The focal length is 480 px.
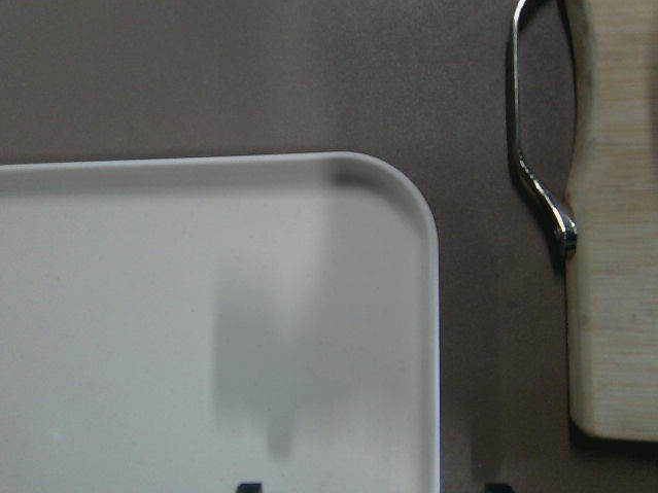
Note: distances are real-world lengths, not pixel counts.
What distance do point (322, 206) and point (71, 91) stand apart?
0.400 ft

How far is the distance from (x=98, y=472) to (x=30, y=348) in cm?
5.8

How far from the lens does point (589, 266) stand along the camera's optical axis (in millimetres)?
152

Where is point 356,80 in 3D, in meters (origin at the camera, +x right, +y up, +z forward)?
(0.010, 0.062, 0.179)

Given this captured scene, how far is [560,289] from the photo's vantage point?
0.162 metres

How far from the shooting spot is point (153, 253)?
18.9 centimetres

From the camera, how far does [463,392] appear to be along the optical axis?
0.539ft

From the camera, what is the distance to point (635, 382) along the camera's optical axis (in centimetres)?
14.7

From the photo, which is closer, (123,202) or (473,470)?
(473,470)

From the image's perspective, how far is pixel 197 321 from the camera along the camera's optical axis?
0.184m

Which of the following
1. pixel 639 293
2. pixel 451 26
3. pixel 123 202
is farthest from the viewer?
pixel 123 202

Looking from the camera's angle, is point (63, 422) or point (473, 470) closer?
point (473, 470)

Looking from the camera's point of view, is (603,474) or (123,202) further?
(123,202)

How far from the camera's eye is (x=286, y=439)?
174 mm

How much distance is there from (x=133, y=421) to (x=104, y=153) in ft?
0.357

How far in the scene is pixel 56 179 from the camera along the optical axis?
20.0cm

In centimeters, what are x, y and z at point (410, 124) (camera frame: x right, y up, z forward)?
(3.0, 4.5, 17.4)

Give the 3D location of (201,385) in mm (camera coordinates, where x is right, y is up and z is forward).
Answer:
(-49, -53, 182)

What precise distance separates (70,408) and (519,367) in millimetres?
173

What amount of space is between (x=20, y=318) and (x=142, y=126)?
95mm

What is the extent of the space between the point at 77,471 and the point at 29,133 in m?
0.143

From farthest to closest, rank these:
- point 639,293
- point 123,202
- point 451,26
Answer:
1. point 123,202
2. point 451,26
3. point 639,293

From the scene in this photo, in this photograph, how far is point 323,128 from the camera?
180mm
